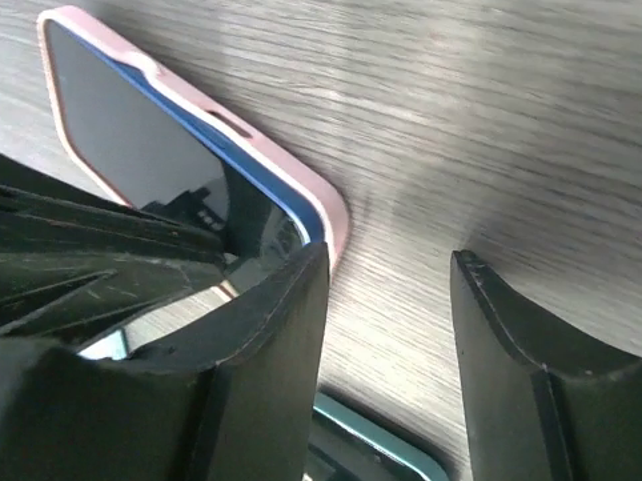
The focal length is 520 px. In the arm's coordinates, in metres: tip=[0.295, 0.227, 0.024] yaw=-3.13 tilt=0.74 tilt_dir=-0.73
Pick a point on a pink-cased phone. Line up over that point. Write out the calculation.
Pink-cased phone: pixel (77, 20)
Going straight down, the gripper lands at: (411, 245)
Error right in the image: about -0.138 m
Error up in the image: about 0.061 m
Image right, in the arm's axes = (cos(yaw), sin(yaw)) = (cos(-3.13), sin(-3.13)) = (-1.000, -0.012)
Image up, in the arm's axes = (-sin(yaw), cos(yaw)) = (0.012, -1.000)
Move = error right * image right + error up * image up = -0.138 * (-1.000, -0.012) + 0.061 * (0.012, -1.000) = (0.139, -0.059) m
Target = tip + move = (0.295, 0.227) + (0.139, -0.059) = (0.434, 0.168) m
Distance to move = sqrt(0.139^2 + (-0.059)^2) = 0.151 m
Lined up already (within 0.02 m)? 0.151 >= 0.02, so no
